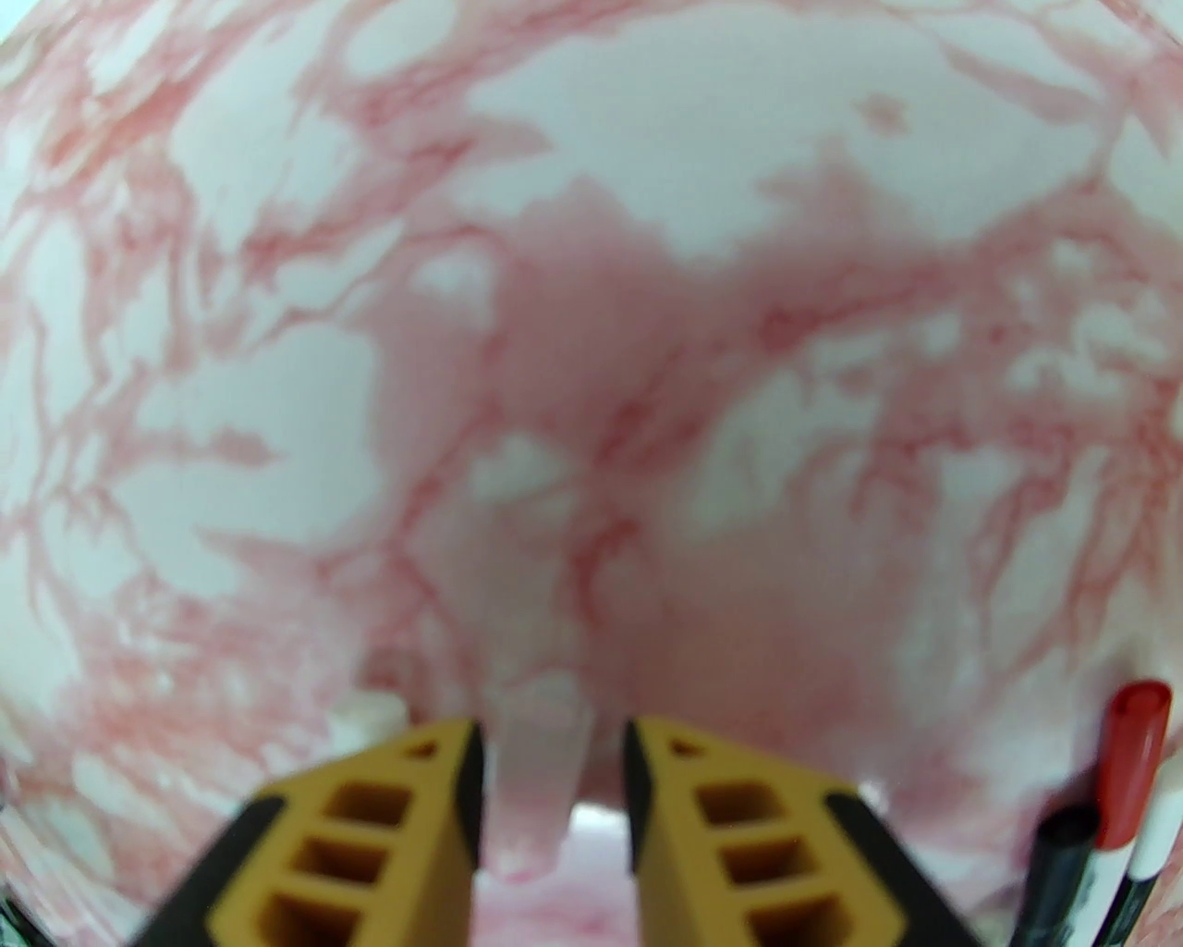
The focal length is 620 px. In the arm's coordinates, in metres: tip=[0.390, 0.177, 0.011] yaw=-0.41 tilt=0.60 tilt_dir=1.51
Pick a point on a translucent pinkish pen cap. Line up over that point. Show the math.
Translucent pinkish pen cap: pixel (538, 785)
Where the gripper would land: (581, 732)
Offset right in the image ≈ -0.008 m
Offset up in the image ≈ -0.012 m
Image right, in the arm's axes = (cos(yaw), sin(yaw)) = (cos(-0.41), sin(-0.41)) = (0.917, -0.399)
Image up, in the arm's axes = (-sin(yaw), cos(yaw)) = (0.399, 0.917)
Move = offset right × image right + offset up × image up = -0.008 × (0.917, -0.399) + (-0.012) × (0.399, 0.917) = (-0.012, -0.008) m
Target = tip + move = (0.390, 0.177) + (-0.012, -0.008) = (0.378, 0.169) m
Length of the move = √((-0.012)² + (-0.008)²) = 0.014 m
Lined up already (within 0.02 m)? 0.014 < 0.02, so yes
